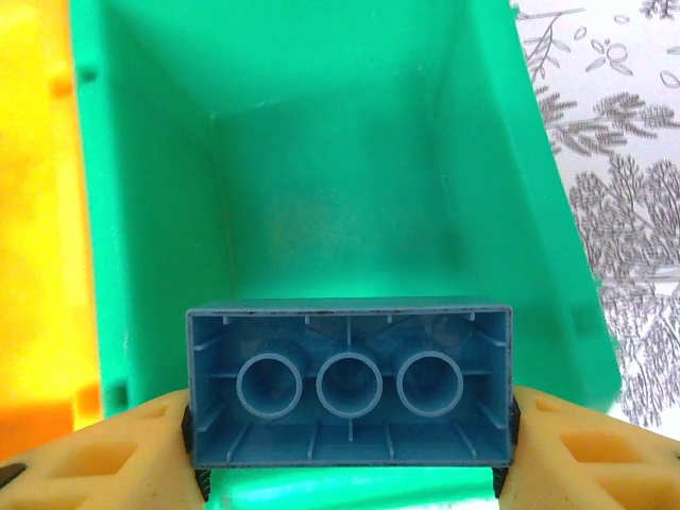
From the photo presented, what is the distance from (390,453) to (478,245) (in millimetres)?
97

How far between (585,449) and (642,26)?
196 millimetres

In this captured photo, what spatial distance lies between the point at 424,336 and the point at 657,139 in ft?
0.515

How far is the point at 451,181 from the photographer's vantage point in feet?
0.567

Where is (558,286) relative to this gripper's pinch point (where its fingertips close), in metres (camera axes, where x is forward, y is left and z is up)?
(0.011, -0.053, 0.028)

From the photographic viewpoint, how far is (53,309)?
19.0 cm

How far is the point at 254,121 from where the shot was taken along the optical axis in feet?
0.629

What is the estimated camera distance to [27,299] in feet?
0.628

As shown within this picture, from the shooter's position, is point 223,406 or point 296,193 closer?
point 223,406

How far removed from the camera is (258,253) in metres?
0.182

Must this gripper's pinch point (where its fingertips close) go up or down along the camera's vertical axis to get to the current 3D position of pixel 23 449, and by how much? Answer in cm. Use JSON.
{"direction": "down", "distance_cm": 5.1}

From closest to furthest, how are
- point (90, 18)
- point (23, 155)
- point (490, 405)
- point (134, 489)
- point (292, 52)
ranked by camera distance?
point (134, 489) < point (490, 405) < point (90, 18) < point (292, 52) < point (23, 155)

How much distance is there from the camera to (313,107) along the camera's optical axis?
189mm

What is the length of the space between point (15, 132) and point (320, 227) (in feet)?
0.514

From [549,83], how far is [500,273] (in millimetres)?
99

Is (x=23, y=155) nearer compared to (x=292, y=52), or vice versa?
(x=292, y=52)

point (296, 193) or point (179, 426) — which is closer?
point (179, 426)

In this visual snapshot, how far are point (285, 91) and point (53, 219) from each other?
126mm

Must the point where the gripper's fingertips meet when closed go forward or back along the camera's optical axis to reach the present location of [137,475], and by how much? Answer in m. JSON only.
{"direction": "back", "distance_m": 0.029}

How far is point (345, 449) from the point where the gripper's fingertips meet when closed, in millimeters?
12

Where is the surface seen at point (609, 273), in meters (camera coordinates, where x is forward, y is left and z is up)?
(0.168, -0.109, -0.008)

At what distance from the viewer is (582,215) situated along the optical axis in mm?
172

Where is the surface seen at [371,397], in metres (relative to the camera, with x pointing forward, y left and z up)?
(0.084, -0.006, -0.029)

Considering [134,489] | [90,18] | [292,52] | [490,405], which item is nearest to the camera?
[134,489]

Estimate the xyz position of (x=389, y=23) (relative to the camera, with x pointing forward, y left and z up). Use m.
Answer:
(0.165, -0.019, 0.093)

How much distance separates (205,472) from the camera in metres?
0.088

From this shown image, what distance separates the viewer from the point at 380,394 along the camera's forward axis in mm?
83
